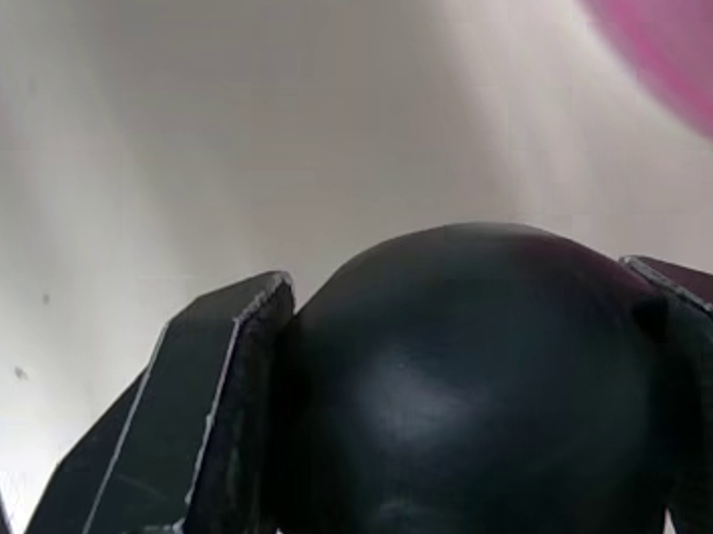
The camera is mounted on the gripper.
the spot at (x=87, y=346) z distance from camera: 23.4 centimetres
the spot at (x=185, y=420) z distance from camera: 6.6 centimetres
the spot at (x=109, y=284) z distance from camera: 23.4 centimetres
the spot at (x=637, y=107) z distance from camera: 23.8 centimetres
